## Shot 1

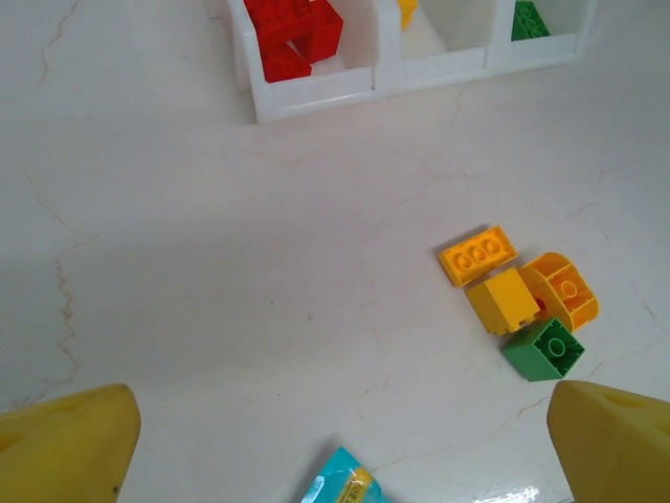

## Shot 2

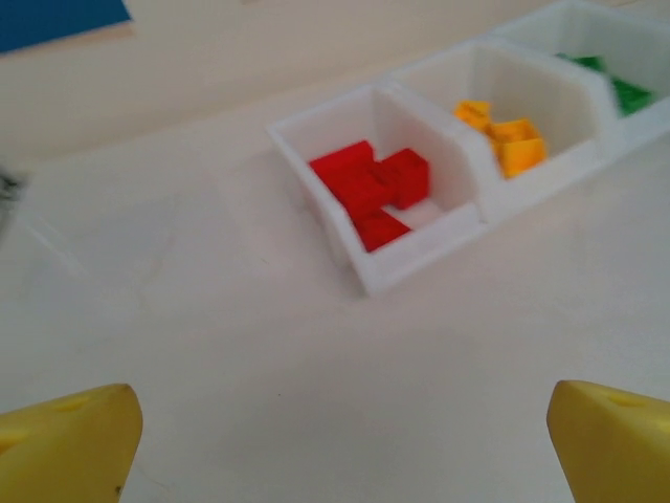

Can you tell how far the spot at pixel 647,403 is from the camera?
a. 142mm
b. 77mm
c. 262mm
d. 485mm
b
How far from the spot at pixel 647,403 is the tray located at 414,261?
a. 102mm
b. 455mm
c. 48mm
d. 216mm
d
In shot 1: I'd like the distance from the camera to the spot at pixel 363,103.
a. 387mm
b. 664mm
a
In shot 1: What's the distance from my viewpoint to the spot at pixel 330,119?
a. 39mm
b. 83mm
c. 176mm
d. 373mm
d
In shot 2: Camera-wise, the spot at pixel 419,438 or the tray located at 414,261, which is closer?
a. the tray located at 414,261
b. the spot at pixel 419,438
b
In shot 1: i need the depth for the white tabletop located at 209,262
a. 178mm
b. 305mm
b
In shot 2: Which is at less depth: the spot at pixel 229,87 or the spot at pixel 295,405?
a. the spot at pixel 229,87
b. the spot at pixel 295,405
b
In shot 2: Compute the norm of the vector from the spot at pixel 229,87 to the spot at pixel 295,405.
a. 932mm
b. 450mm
b
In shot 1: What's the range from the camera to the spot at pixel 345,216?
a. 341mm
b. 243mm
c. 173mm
a
